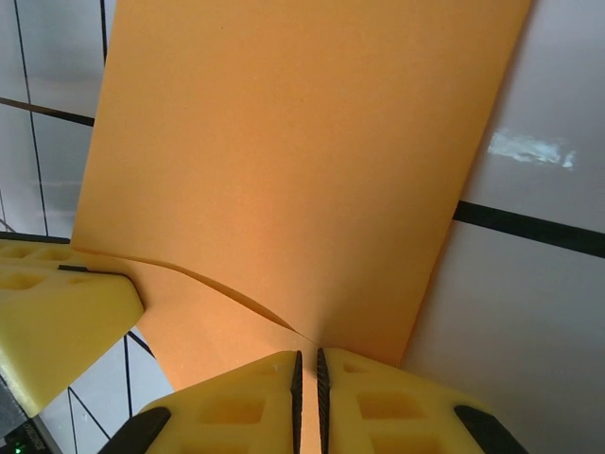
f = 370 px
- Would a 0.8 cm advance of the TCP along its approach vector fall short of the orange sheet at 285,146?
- Yes
